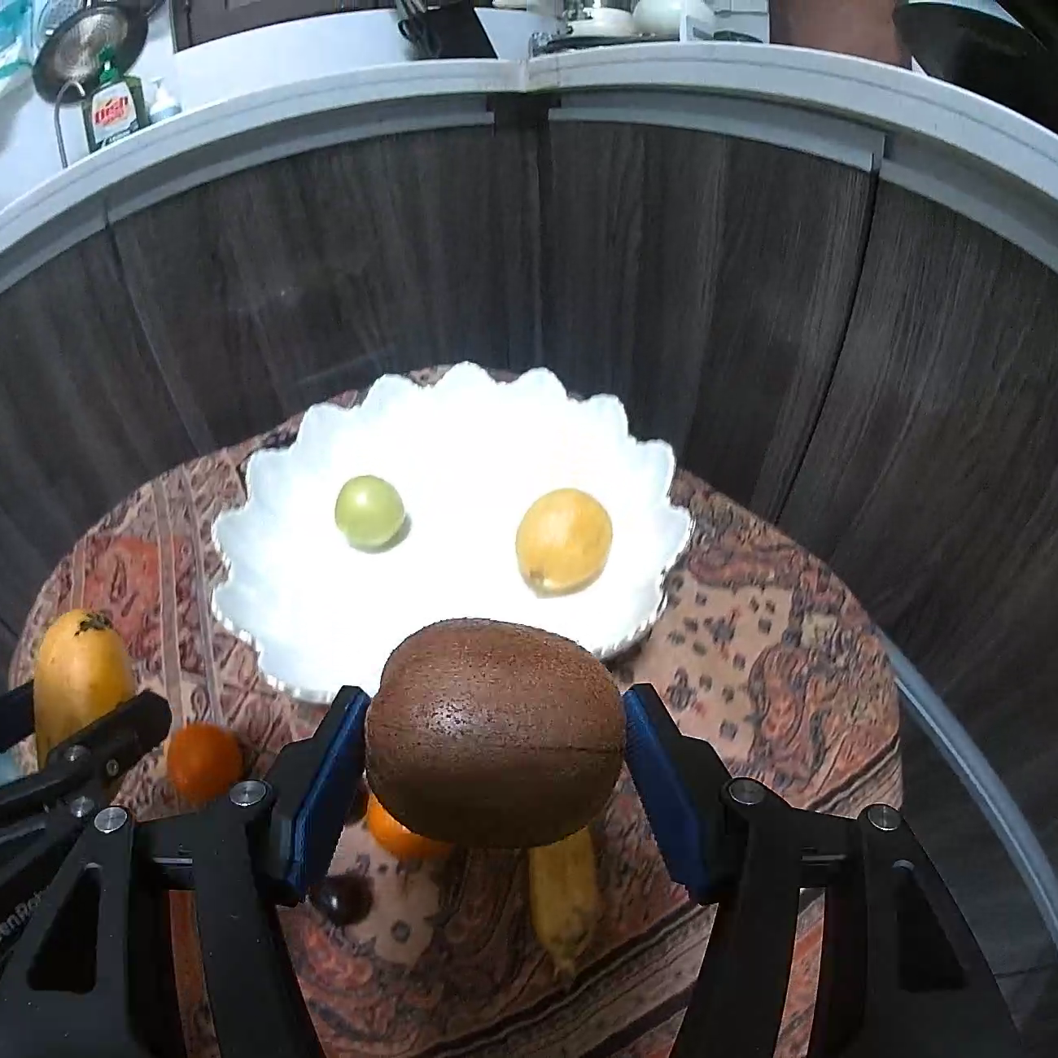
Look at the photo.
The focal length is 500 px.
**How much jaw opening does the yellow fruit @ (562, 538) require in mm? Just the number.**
54

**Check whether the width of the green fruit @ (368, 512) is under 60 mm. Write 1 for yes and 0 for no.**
1

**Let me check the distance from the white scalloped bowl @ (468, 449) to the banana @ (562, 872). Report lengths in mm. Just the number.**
293

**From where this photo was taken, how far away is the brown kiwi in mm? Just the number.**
95

